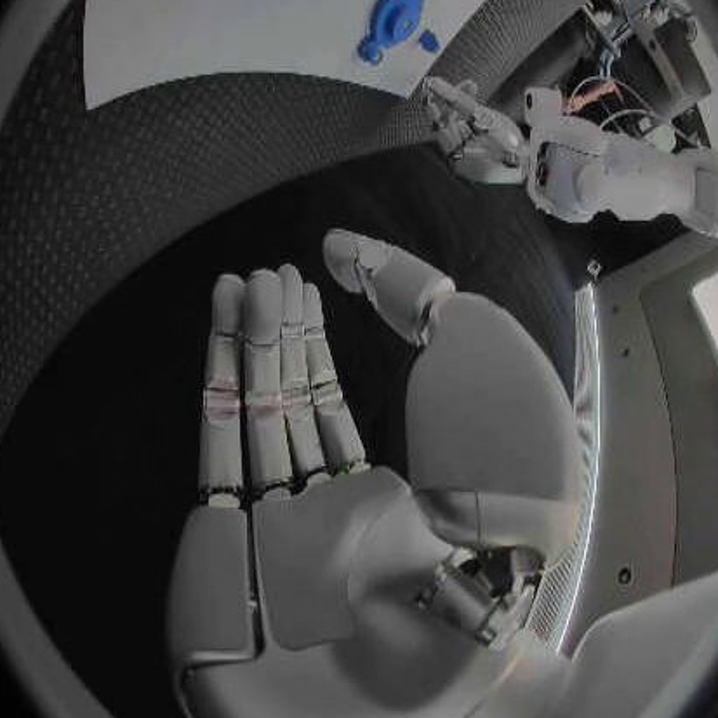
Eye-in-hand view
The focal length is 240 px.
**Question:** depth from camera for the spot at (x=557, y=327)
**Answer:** 168.1 centimeters.

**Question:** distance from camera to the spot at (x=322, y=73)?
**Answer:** 15.3 centimeters.

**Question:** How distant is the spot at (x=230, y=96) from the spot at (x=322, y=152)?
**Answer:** 17.4 centimeters.

